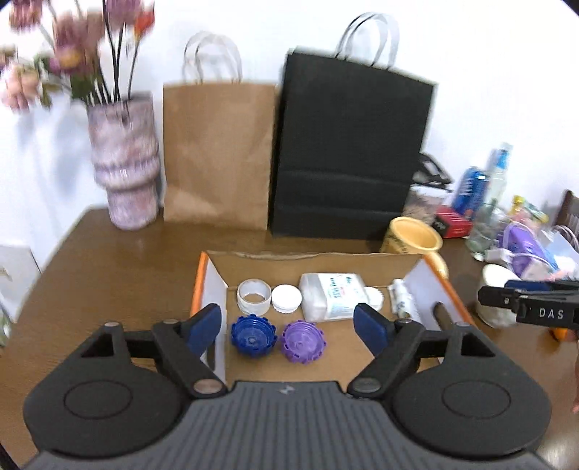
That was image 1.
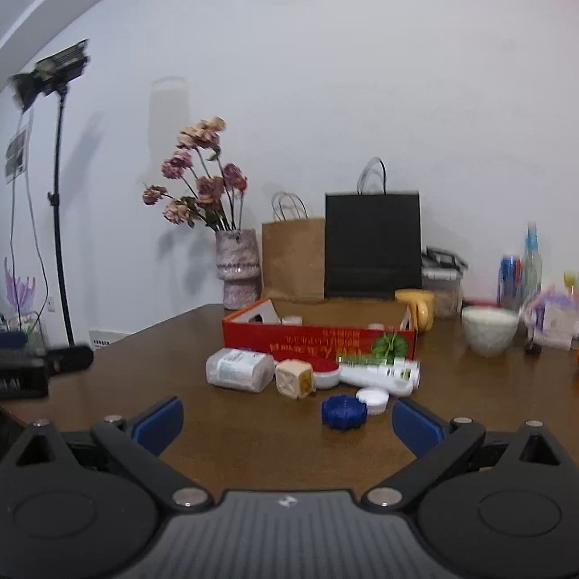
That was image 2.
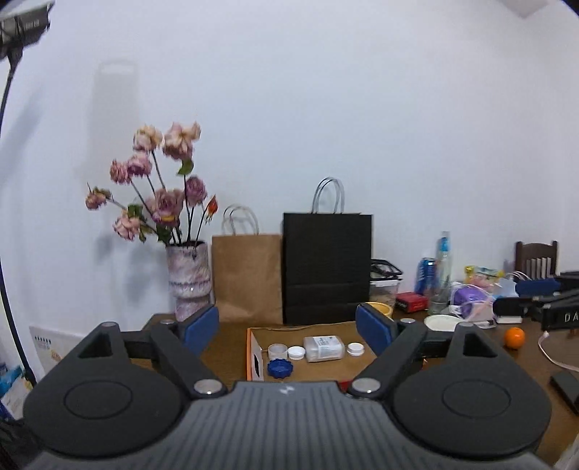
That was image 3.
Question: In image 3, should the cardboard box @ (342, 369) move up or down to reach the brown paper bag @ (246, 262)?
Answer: Up.

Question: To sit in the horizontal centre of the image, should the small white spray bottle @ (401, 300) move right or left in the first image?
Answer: Left.

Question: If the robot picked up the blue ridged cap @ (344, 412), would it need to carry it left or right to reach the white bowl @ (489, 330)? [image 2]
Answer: Right.

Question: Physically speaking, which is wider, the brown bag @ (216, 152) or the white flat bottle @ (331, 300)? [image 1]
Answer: The brown bag.

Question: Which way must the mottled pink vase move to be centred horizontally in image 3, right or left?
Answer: Right.

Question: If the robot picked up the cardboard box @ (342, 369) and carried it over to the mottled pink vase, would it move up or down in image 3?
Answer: Up.

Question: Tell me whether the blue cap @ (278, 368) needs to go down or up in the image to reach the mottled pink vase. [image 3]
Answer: Up.

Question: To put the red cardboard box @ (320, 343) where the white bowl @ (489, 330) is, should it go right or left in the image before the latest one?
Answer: Right.

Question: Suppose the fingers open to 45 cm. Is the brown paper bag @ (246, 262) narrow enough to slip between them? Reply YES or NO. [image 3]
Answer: YES.

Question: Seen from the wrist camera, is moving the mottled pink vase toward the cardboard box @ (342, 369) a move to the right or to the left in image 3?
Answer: Right.

